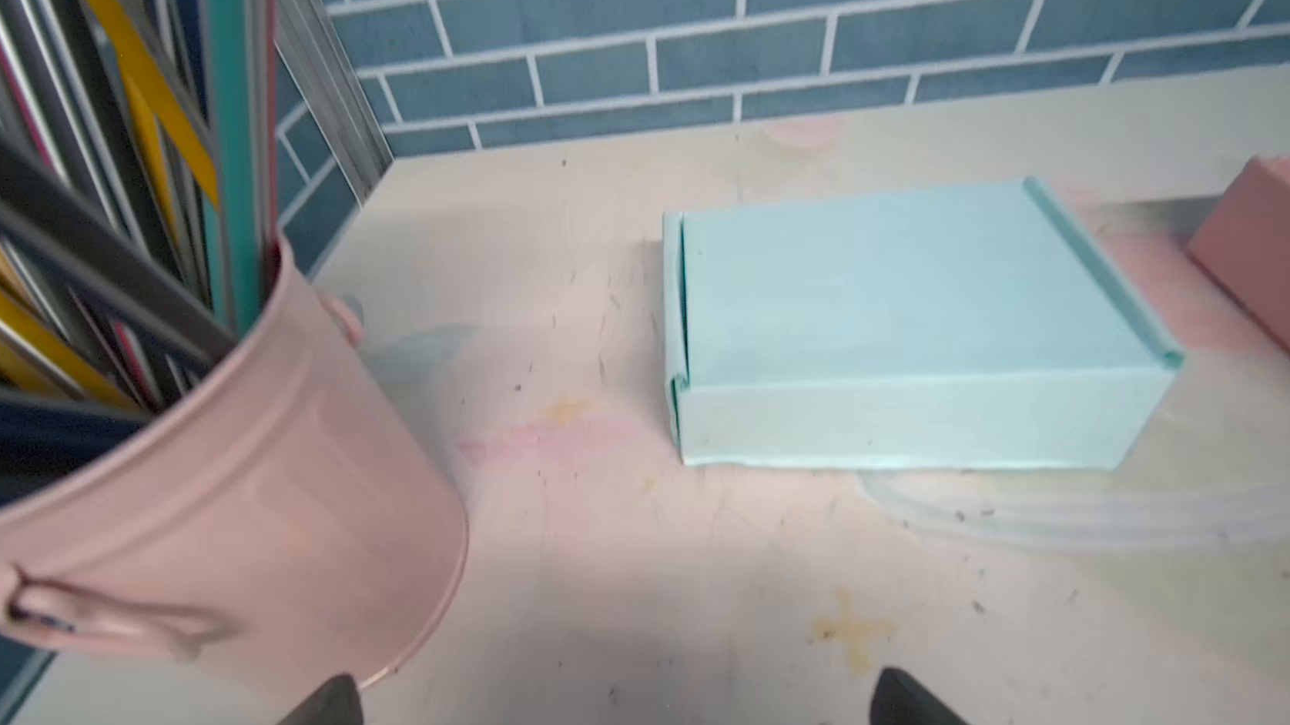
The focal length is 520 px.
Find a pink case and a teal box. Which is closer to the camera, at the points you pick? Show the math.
Pink case: at (255, 547), depth ≈ 11.8 cm
Teal box: at (927, 329), depth ≈ 17.8 cm
Depths: 11.8 < 17.8
Answer: pink case
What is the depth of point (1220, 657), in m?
0.145
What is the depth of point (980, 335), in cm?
17.3
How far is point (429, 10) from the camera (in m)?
0.384
